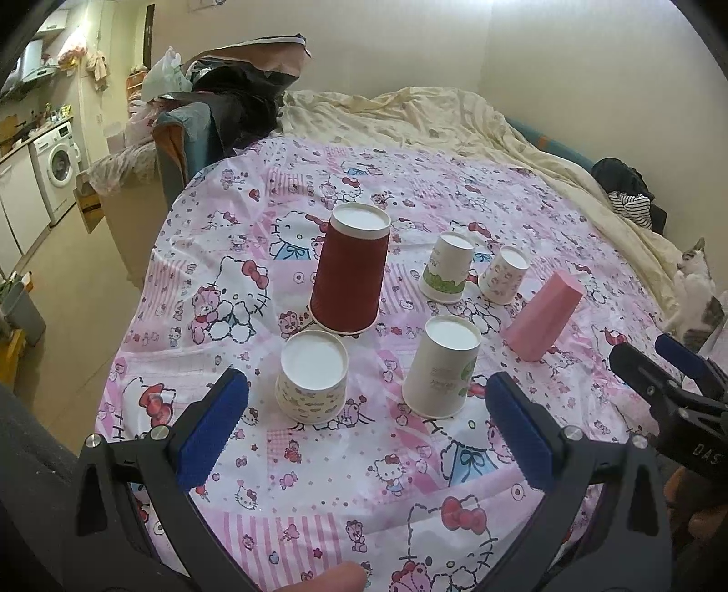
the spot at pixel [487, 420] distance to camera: 24.5cm.
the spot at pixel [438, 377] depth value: 22.3cm.
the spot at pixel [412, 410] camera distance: 25.2cm.
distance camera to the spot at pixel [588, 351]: 32.6cm.
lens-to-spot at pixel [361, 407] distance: 25.2cm.
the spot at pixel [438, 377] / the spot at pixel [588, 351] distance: 30.1cm.
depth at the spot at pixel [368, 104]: 123.7cm.
